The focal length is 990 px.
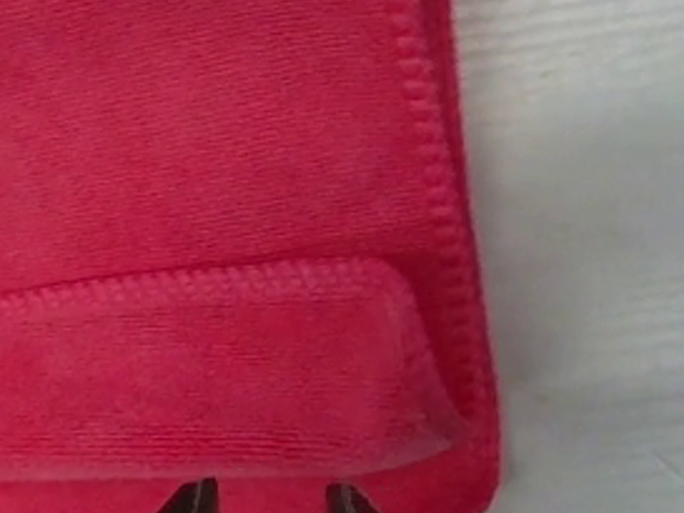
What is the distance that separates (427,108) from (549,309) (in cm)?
4.6

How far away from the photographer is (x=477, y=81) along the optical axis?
0.19m

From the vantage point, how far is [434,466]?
0.639 feet

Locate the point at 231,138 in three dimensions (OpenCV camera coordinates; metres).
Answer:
(-0.021, -0.022, 0.192)

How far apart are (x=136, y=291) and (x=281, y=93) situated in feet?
0.16

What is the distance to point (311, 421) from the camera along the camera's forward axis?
7.54 inches

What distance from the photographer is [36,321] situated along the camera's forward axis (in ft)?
0.67

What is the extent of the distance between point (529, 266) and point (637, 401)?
0.03 m

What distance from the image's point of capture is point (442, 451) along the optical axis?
0.630 ft

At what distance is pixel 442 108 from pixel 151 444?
88 mm

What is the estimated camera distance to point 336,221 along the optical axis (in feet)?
0.63

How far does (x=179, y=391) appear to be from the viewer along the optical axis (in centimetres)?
19.9

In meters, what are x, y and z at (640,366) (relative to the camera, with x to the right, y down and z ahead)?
(0.056, 0.021, 0.190)

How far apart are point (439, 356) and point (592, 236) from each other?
0.04 metres

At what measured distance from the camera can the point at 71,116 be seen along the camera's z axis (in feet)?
0.65

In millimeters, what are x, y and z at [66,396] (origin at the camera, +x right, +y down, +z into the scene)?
(-59, 30, 204)

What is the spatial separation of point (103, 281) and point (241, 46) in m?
0.05

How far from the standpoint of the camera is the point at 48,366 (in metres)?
0.20
